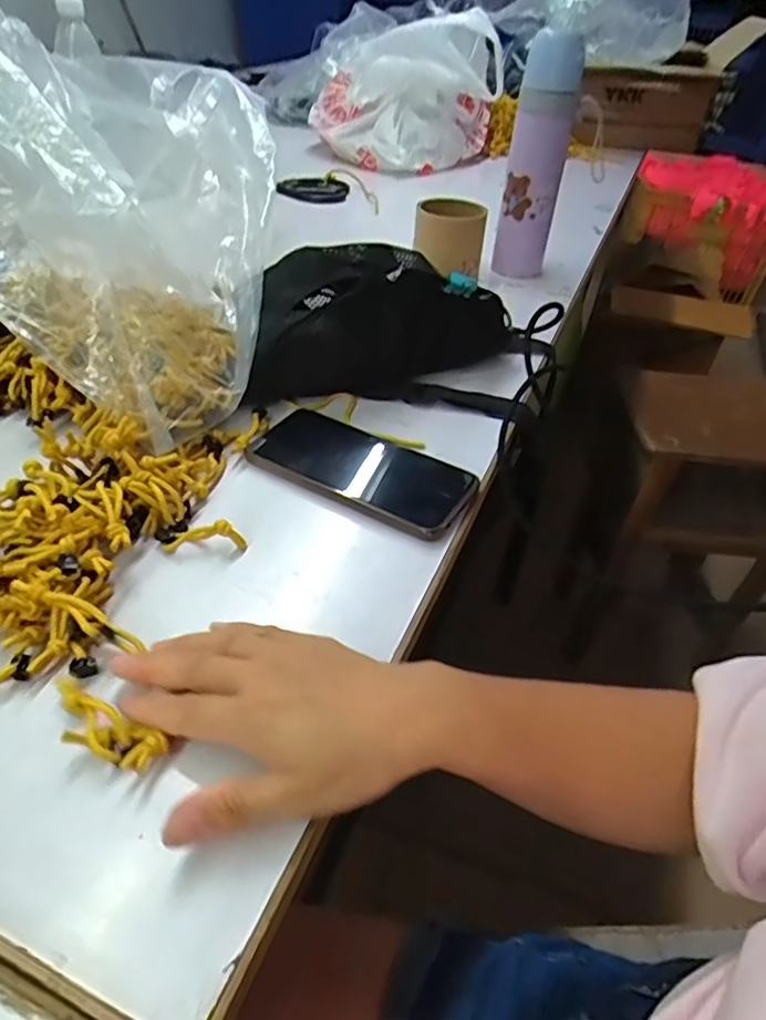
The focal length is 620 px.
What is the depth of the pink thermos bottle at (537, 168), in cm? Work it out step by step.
Opposite edges: (560, 30), (515, 278)
Actual size: about 27.8 cm
Apparent size = sqrt((560 - 515)^2 + (278 - 30)^2) = 252 px
Depth = focal length * actual size / apparent size = 620 * 27.8 / 252 = 68.4 cm
